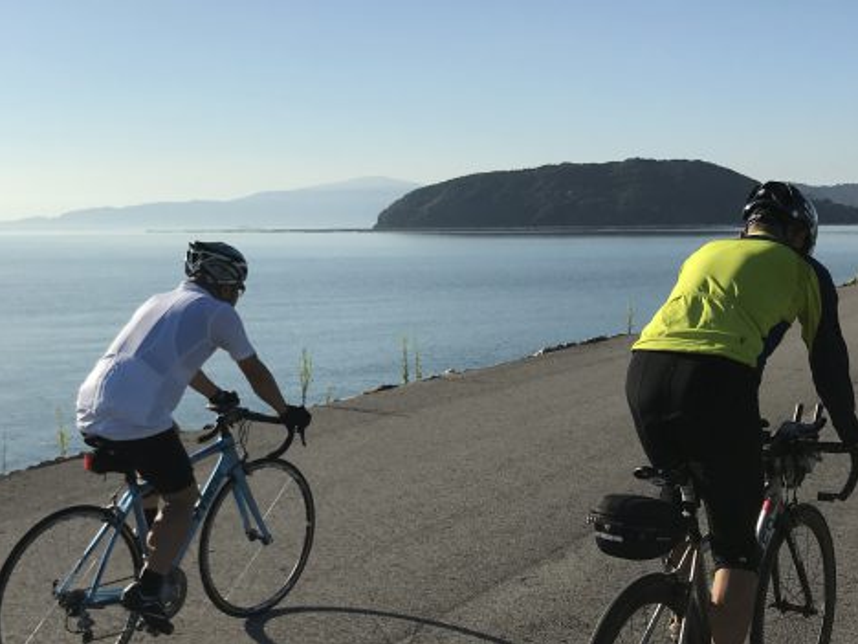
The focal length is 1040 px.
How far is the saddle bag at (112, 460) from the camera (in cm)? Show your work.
Opposite edges: (84, 464), (133, 462)
Actual size ≈ 21.0 cm
Size in pixels = √((133 − 84)² + (464 − 462)²) = 49 px
Depth = focal length × actual size ÷ size in pixels = 1040 × 21.0 ÷ 49 = 445.7 cm
